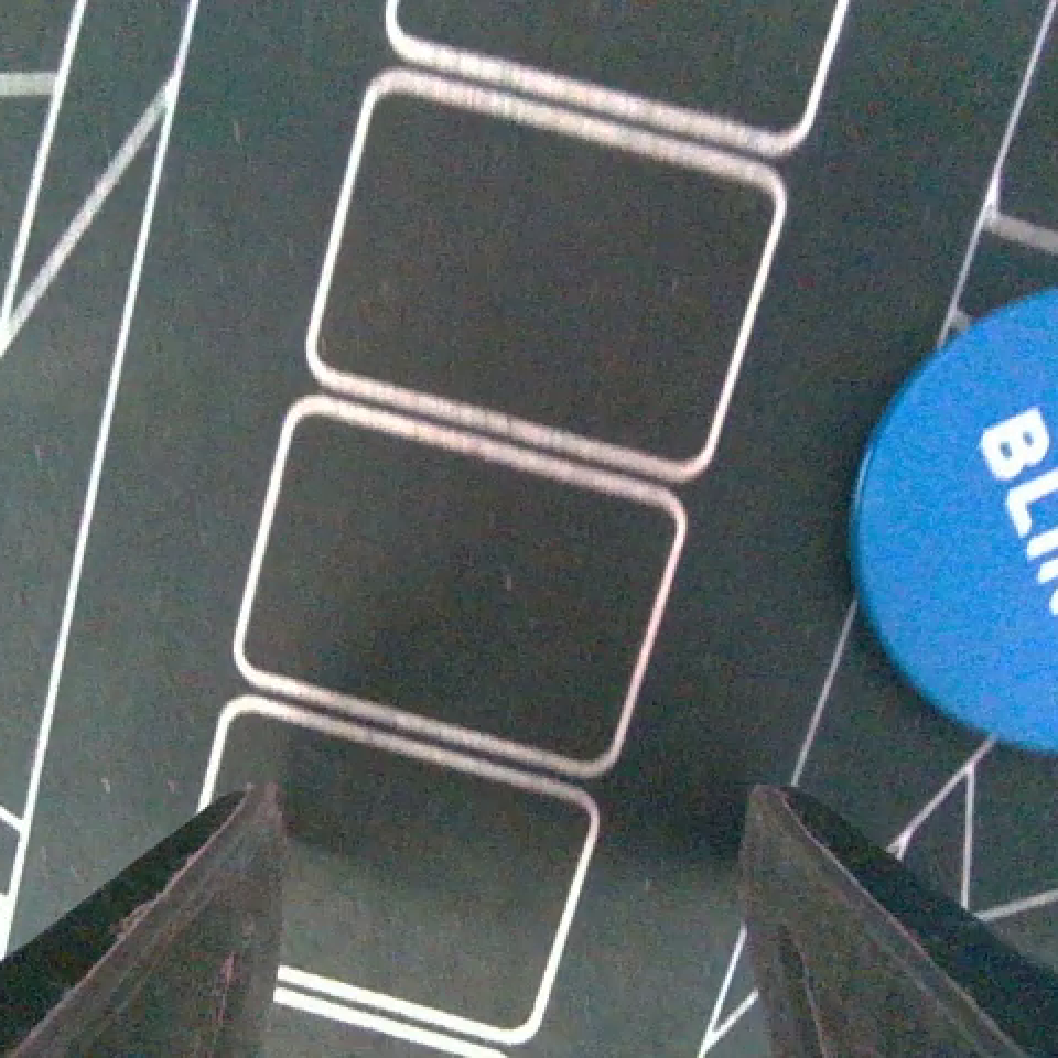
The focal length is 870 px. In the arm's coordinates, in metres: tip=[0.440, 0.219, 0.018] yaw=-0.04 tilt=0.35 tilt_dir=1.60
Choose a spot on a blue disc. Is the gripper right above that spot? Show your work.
Blue disc: pixel (1030, 512)
Spot straight below the gripper: (515, 815)
Error right in the picture: about 0.054 m
Error up in the picture: about 0.035 m
Picture right, in the arm's axes = (cos(yaw), sin(yaw)) = (cos(-0.04), sin(-0.04)) = (0.999, -0.040)
Picture up, in the arm's axes = (-sin(yaw), cos(yaw)) = (0.040, 0.999)
Move = error right * picture right + error up * picture up = 0.054 * (0.999, -0.040) + 0.035 * (0.040, 0.999) = (0.055, 0.033) m
Goal = tip + move = (0.440, 0.219) + (0.055, 0.033) = (0.495, 0.252) m
Distance to move = sqrt(0.055^2 + 0.033^2) = 0.064 m
Lined up (within 0.02 m)? 0.064 >= 0.02, so no
